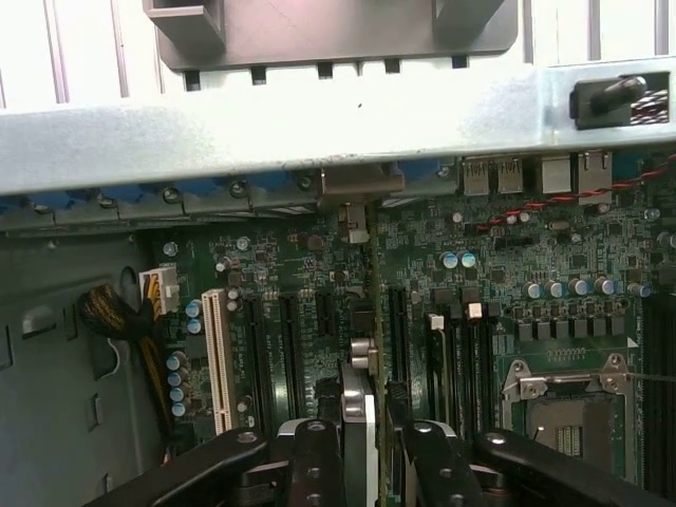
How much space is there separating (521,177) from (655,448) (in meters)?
0.179

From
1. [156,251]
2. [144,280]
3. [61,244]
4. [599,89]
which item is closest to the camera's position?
[599,89]

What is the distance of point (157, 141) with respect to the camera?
82mm

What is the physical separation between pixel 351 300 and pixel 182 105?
167mm

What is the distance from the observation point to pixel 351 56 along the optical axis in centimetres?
23.9

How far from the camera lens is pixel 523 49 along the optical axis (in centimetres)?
24.3

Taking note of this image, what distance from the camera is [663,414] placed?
0.781 ft

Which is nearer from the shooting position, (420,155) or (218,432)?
(420,155)

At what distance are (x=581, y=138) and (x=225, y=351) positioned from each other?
19.8cm

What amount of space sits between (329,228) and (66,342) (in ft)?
0.442

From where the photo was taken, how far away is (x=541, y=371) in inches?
9.33

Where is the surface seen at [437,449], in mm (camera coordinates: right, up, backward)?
(23, -43, -93)

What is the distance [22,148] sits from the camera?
3.25 inches

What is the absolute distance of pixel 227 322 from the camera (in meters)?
0.233

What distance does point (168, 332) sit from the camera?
23.8 centimetres

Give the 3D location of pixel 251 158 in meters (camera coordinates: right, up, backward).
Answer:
(-0.017, 0.020, -0.082)

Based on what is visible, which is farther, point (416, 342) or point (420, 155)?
point (416, 342)
